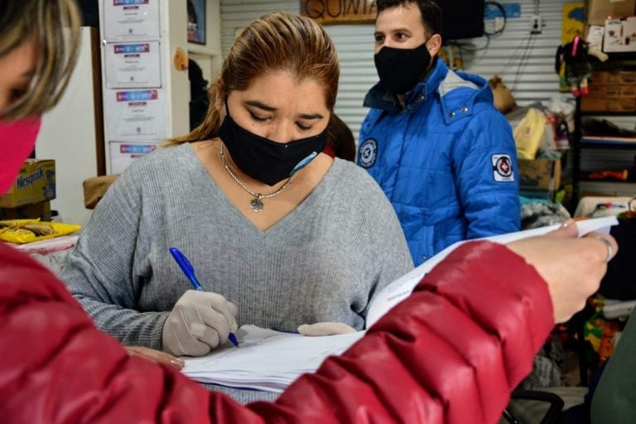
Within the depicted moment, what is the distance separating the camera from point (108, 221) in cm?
152

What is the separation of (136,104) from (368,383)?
13.2ft

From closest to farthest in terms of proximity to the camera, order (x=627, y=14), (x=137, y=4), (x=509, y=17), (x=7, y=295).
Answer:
(x=7, y=295) → (x=137, y=4) → (x=627, y=14) → (x=509, y=17)

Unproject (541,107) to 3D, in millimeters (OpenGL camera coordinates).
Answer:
(2219, 1041, -6148)

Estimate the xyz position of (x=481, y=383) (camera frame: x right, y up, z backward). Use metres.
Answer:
(0.18, -0.19, -0.68)

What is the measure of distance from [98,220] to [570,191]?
5.60m

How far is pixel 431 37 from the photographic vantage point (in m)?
3.03

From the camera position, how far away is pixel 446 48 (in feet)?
21.9

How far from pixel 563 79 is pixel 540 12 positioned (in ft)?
2.63

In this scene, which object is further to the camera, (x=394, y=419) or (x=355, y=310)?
(x=355, y=310)

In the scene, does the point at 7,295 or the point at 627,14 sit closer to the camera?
the point at 7,295

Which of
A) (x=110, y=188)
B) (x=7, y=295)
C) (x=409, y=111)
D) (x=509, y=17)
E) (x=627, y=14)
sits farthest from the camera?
(x=509, y=17)

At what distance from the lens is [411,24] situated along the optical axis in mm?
2973

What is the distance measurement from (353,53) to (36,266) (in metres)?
6.64

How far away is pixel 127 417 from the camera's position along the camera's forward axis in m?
0.57

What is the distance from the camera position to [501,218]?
2.62m

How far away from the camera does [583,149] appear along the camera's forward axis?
253 inches

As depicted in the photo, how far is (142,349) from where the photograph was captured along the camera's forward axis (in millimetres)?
1245

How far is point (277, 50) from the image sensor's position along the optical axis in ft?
5.00

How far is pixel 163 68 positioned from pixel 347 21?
126 inches

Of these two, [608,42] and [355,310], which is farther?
[608,42]

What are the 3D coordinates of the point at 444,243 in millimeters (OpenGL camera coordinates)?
(573, -141, -2805)

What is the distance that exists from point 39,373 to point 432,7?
2.88 metres
